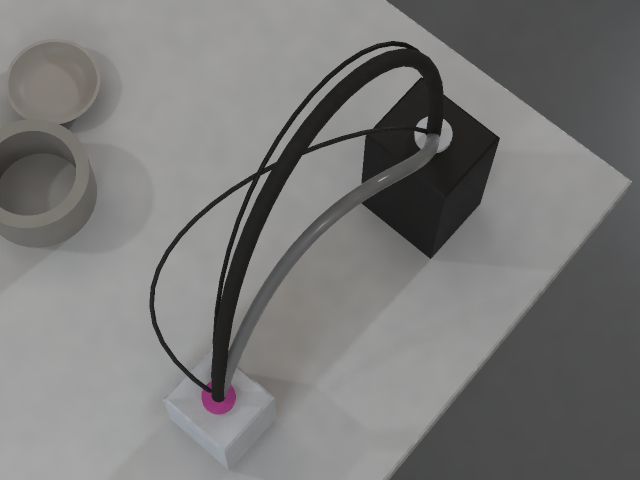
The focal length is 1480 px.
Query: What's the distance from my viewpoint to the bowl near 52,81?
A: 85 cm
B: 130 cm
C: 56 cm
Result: B
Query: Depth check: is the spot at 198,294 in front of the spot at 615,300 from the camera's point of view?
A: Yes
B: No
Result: A
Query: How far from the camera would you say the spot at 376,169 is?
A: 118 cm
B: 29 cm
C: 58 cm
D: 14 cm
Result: A
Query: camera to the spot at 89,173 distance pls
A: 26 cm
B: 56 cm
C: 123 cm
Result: C
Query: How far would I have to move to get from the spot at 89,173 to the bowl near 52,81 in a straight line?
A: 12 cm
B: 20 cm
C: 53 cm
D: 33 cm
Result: A
